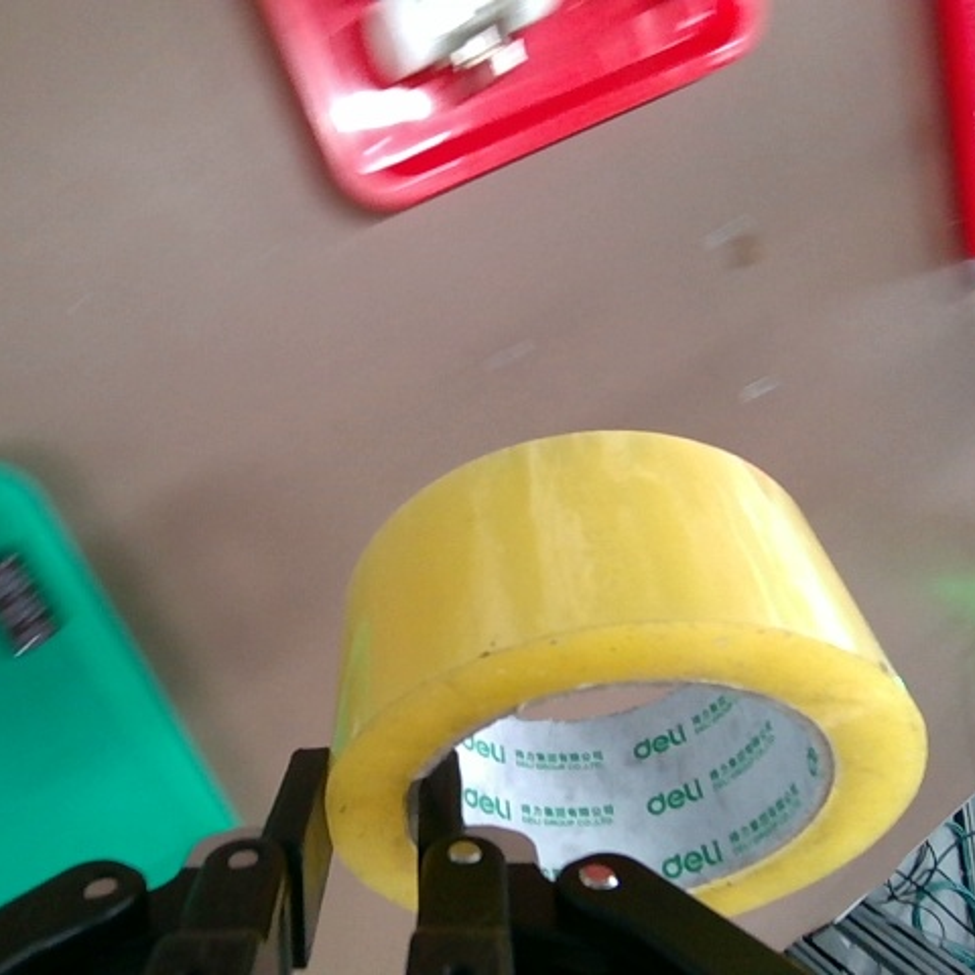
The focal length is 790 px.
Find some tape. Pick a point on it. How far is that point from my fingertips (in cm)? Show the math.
Where the fingertips would meet: pixel (375, 793), depth ~ 16.4 cm
Tape: pixel (614, 618), depth ~ 11.9 cm
Forward = object depth - fingertip depth = 11.9 - 16.4 = -4.5 cm
Right of the fingertips ~ 3.9 cm
Down from the fingertips ~ -4.4 cm
Total distance = sqrt(forward**2 + right**2 + down**2) = sqrt((-4.5)**2 + 3.9**2 + (-4.4)**2) = 7.4 cm
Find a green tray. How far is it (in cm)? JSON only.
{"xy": [45, 762], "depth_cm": 46.5}
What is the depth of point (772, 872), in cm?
16.9
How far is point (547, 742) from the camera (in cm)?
20.8
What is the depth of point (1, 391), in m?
0.418
